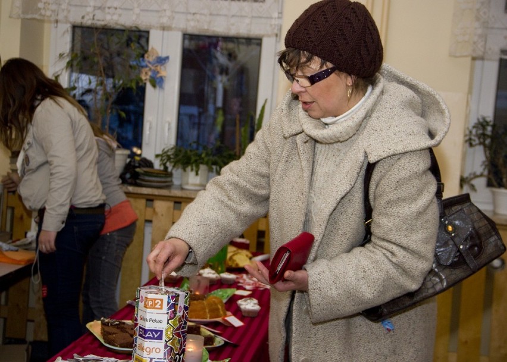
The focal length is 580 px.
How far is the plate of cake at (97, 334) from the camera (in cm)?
160.6
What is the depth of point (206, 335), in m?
1.72
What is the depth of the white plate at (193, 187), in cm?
373.0
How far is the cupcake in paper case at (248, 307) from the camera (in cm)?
209.8
